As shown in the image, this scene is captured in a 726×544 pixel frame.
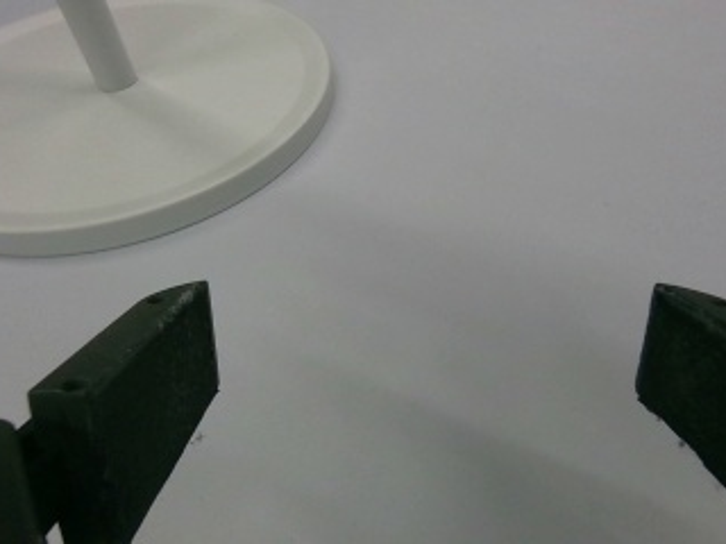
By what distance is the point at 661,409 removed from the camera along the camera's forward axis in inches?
3.41

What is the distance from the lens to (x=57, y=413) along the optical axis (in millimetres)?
59

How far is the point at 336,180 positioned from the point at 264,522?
0.412 ft

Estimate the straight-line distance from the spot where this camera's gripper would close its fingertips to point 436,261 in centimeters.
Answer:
5.9

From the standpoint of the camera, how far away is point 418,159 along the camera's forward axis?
20.4 cm

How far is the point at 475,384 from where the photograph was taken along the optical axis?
0.457ft

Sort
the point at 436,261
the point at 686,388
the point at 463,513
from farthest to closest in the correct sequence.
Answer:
the point at 436,261, the point at 463,513, the point at 686,388

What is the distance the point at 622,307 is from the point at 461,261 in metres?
0.053

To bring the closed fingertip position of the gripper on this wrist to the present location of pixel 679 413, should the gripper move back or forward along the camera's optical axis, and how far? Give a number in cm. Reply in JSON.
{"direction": "back", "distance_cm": 3.0}

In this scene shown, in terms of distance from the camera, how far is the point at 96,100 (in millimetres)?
229

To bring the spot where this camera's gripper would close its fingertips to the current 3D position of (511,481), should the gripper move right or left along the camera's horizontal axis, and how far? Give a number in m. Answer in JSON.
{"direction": "right", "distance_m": 0.024}

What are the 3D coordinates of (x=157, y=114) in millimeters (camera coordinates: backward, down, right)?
(-219, -69, -90)

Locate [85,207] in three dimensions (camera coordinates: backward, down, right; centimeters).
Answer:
(-18.2, -2.3, -10.0)

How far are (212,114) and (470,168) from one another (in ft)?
0.373

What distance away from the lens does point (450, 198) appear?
0.189m

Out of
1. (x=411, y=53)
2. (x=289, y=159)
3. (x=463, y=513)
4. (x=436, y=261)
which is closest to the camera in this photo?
(x=463, y=513)

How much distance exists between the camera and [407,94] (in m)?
0.236

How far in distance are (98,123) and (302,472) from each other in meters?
0.178

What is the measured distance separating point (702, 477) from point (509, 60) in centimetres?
21.2

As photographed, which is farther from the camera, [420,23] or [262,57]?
[420,23]

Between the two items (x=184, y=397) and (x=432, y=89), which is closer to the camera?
(x=184, y=397)

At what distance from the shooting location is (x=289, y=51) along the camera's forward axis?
0.250 m

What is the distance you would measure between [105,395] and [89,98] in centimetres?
21.7

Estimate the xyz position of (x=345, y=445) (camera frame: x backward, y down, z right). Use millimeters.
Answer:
(-130, 46, -4)

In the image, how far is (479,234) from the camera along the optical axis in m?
0.176

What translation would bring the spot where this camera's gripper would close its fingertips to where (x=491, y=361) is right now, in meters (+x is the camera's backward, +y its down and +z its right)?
(-0.031, 0.020, 0.024)
